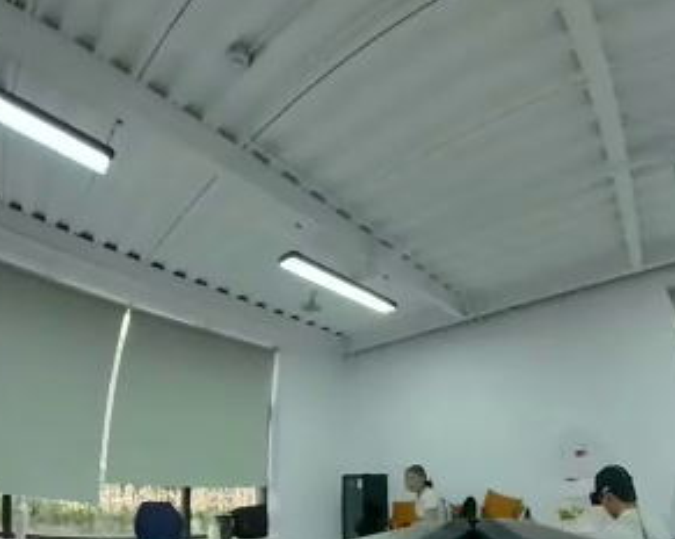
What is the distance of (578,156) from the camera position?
179.9 centimetres

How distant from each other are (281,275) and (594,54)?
2.90m

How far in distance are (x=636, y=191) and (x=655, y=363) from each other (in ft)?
4.88

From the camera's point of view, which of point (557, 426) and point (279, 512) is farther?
point (279, 512)

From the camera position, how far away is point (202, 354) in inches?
144.94

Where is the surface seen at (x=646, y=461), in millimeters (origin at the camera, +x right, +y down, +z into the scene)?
(2352, 1476, 1735)

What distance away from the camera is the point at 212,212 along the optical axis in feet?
8.88

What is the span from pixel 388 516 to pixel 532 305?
111.13 inches

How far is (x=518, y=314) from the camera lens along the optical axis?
10.421ft

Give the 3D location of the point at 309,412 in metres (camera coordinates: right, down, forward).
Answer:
(-0.398, 1.660, 4.085)

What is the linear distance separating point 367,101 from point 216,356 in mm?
2947

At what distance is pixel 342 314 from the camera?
411.4 cm

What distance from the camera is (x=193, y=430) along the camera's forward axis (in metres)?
3.33

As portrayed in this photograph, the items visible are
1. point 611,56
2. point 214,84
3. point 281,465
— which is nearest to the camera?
point 611,56

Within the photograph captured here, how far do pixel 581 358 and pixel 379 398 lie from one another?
7.936ft

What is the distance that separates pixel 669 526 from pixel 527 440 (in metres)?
1.48

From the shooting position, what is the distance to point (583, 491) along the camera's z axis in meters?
2.01

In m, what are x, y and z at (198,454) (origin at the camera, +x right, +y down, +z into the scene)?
(-1.464, 1.691, 3.259)

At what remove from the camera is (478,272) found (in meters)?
3.08

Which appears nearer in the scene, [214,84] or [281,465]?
[214,84]

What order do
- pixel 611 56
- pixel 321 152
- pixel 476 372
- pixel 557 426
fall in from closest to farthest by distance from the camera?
pixel 611 56 < pixel 321 152 < pixel 557 426 < pixel 476 372

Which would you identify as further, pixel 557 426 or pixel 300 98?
pixel 557 426

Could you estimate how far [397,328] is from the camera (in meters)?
4.10
